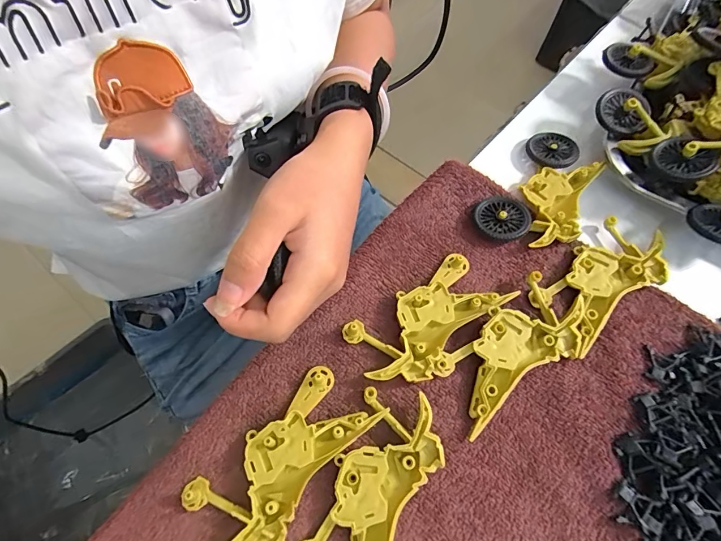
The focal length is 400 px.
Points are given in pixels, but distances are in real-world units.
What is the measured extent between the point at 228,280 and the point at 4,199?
0.410ft

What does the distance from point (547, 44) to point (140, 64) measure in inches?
61.50

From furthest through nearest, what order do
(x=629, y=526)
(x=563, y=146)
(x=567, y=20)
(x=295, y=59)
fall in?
1. (x=567, y=20)
2. (x=563, y=146)
3. (x=295, y=59)
4. (x=629, y=526)

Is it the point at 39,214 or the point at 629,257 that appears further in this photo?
the point at 629,257

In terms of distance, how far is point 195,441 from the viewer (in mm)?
214

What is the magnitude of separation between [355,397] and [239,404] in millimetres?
65

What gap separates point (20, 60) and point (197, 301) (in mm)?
257

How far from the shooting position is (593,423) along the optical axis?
0.739 feet

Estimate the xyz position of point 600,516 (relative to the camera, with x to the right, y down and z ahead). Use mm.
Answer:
(126, 129, 208)

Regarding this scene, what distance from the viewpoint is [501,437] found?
0.225 meters

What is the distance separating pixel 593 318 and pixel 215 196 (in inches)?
10.09

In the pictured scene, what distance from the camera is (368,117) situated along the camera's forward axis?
26.8 centimetres

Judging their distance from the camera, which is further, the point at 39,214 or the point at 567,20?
the point at 567,20

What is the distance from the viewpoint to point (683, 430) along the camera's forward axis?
0.219 m

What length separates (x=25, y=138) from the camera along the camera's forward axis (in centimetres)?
18.6

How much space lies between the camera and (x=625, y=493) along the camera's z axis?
20.8 cm

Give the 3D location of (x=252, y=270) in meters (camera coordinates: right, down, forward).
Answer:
(-0.053, 0.000, 0.195)

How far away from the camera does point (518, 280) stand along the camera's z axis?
26.6 cm

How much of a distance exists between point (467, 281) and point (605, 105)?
0.579ft

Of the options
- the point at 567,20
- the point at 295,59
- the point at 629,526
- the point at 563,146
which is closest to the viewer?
the point at 629,526

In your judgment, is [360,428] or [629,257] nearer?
[360,428]

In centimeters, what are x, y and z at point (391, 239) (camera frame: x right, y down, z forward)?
(2.2, -2.2, 27.4)

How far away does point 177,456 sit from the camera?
210mm
